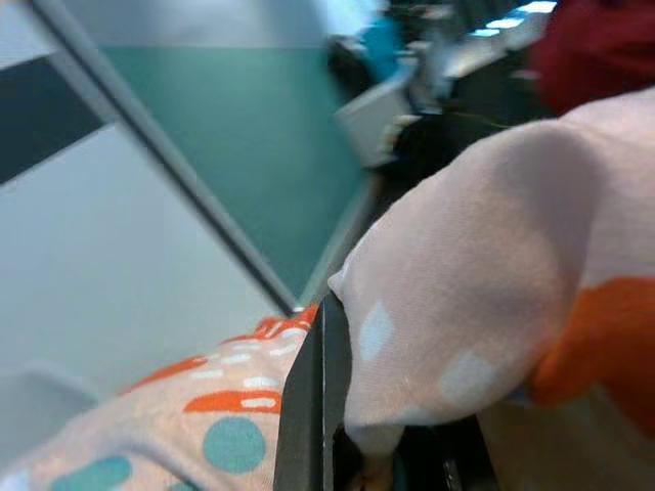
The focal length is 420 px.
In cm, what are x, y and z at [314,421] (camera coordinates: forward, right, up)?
(6.5, -0.2, -2.8)

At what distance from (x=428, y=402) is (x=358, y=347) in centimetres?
1.5

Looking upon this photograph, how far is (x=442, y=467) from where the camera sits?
61 millimetres

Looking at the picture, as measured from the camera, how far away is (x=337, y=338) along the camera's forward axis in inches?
3.05

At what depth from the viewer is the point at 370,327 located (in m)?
0.068

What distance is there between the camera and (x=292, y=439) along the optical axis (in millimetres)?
65

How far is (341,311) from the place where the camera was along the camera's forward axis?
0.276ft

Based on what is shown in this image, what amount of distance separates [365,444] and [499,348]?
2.4 cm

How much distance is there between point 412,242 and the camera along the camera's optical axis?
0.065 meters

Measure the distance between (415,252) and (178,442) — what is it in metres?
0.063

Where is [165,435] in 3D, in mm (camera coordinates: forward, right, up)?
(88, -34, -41)

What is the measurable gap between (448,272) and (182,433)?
0.217 feet

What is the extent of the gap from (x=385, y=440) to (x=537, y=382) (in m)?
0.023

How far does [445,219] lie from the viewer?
0.061 m

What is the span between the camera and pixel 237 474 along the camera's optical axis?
0.263 ft

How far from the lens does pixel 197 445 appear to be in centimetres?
8.4

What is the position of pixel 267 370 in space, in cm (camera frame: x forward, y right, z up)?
(11.2, -1.6, -3.5)
